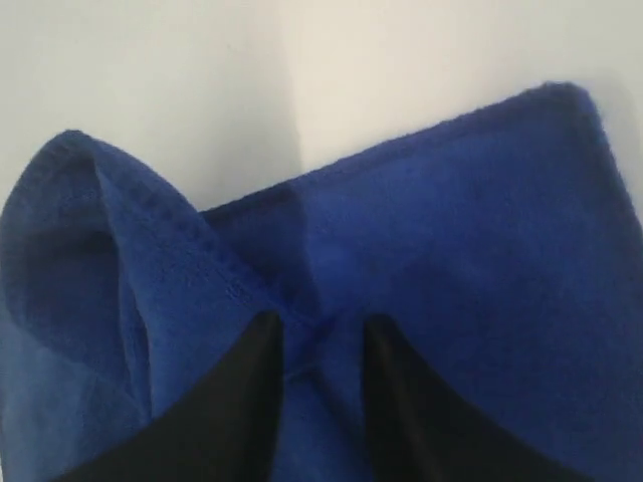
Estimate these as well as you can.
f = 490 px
Q1. How far back from the lens is the surface at [244, 367] (centimeters)? Roughly is fine. Tell me briefly.
A1. The depth is 9cm.

Q2. Length of the straight line joining the surface at [244, 367] and the surface at [224, 88] (centimeters)? Roughly is fine. Tell me briefly.
A2. I get 11cm.

Q3. Looking at this photo, what's the depth of the surface at [263, 356] (centimeters)? Roughly is fine. Tell me briefly.
A3. I'd say 9cm.

Q4. What's the z-distance of the surface at [249, 408] from the camera (centimeters)? Roughly is fine. Tell me briefly.
A4. About 8cm from the camera.

Q5. Okay, the surface at [458, 115] versus the surface at [185, 180]: which one's closer to the camera? Tell me briefly.
A5. The surface at [458, 115] is closer.

Q6. From where this photo was taken, how far away is the surface at [499, 406] (centimeters)? Roughly is fine. Tell me briefly.
A6. 11cm, roughly.

Q7. So how far is the surface at [458, 115] from the surface at [263, 356] (centimeters)? Roughly is fine. Tell me briefly.
A7. Around 7cm, point to point.

Q8. Are the camera and the surface at [224, 88] separated by more than 30cm?
A8. no

